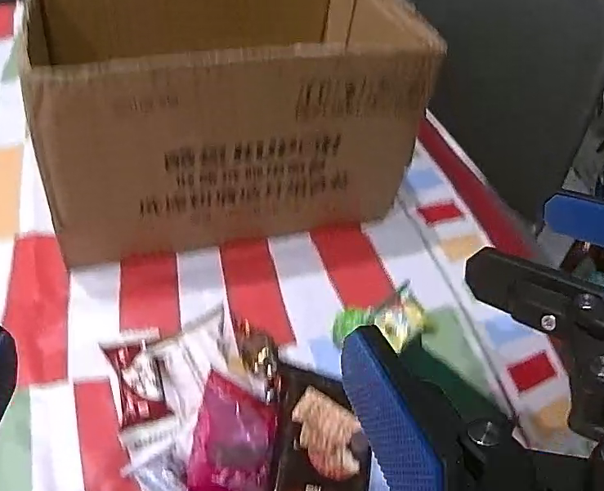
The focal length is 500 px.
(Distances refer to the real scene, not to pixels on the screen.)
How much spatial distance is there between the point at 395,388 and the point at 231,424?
5.70 inches

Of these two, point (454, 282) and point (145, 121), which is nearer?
point (145, 121)

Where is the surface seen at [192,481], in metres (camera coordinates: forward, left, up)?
(0.198, 0.042, -0.104)

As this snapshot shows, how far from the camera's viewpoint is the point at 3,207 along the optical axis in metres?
0.320

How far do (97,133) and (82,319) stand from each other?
11.9cm

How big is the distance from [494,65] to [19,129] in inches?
27.02

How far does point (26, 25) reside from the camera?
0.214 m

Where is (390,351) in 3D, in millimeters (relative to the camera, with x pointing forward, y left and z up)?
(111, -20, -24)

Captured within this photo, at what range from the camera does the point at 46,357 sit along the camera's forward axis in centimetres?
25.7

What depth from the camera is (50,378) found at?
0.249 meters

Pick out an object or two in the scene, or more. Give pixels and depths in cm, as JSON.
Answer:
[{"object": "pink packet", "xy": [234, 445], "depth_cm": 21.8}, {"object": "open cardboard box", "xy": [226, 100], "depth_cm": 23.5}, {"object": "dark biscuit packet", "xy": [315, 484], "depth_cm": 22.6}]

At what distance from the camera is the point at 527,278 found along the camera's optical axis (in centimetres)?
14.3

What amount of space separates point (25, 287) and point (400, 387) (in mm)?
267

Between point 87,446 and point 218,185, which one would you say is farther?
point 218,185

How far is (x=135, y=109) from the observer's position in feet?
0.720

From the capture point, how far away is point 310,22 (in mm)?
375

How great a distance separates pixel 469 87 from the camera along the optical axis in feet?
2.549
